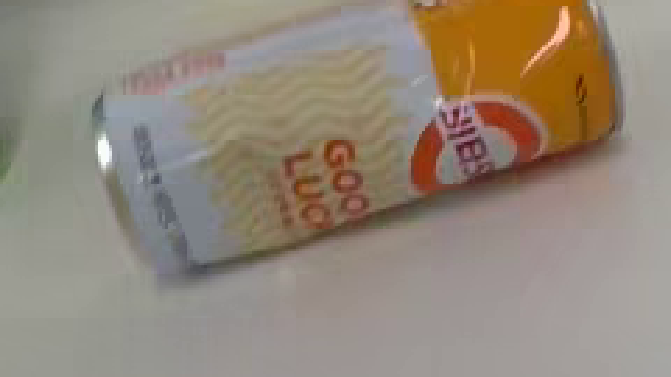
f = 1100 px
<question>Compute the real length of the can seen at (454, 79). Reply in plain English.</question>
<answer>Approximately 130mm.</answer>
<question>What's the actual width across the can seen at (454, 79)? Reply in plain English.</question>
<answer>Approximately 55mm.</answer>
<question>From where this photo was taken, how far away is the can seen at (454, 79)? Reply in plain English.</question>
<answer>Looks like 277mm.</answer>
